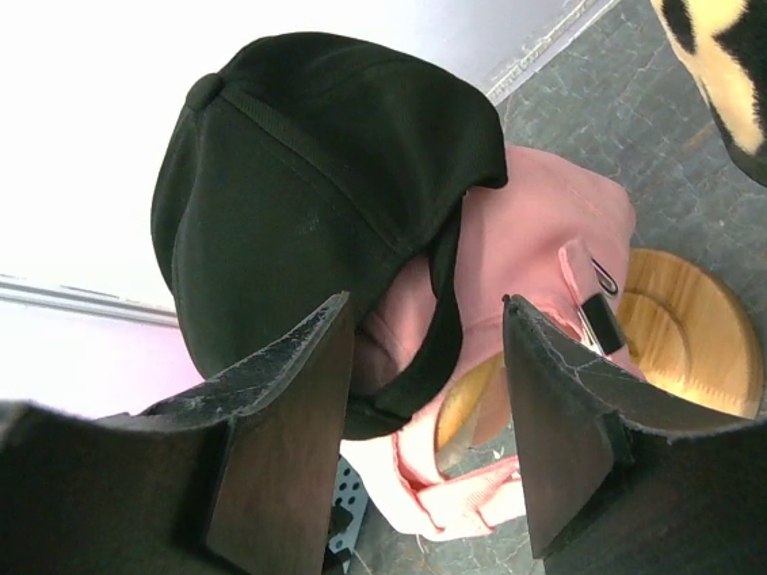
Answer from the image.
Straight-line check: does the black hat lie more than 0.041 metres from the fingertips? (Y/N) Y.
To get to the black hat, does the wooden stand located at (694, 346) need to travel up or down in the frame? Up.
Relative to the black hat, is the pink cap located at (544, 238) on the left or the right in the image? Right.
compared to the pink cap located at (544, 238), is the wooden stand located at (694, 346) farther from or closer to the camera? Farther.
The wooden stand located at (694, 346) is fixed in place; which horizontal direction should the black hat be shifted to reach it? Right.
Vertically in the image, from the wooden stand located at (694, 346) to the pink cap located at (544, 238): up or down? Up.
